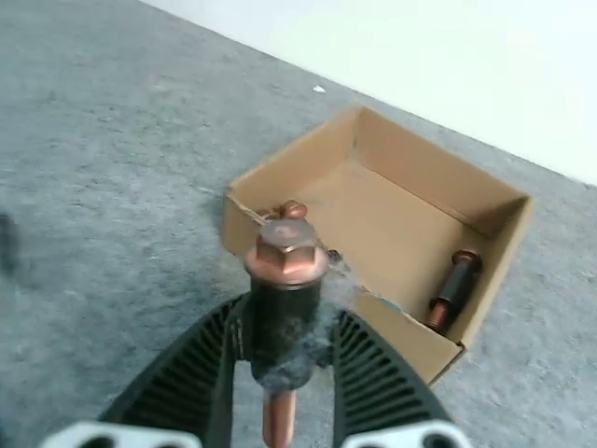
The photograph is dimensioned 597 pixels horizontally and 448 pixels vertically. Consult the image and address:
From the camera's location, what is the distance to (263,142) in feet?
1.196

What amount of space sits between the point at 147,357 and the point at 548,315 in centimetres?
25.7

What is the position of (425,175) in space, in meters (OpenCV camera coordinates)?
(0.093, -0.039, 0.335)

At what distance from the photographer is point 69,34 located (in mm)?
426

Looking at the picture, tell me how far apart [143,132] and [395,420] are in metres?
0.321

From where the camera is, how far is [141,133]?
0.339 meters

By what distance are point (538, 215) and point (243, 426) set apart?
1.005 feet

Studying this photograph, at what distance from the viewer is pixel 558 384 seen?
0.828 feet

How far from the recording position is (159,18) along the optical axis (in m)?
0.494

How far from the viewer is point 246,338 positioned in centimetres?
10.9

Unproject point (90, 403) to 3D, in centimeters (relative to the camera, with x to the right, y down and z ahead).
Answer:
(-10.1, 8.2, 19.4)

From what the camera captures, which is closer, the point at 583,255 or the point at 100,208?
the point at 100,208

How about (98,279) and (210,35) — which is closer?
(98,279)

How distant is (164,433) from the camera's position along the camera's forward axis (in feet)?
0.235

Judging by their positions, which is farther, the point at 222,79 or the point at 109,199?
the point at 222,79

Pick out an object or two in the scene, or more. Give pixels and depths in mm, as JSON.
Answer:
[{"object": "box", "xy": [400, 331], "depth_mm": 214}]

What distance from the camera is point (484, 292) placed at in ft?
0.744

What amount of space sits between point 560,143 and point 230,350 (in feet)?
1.406
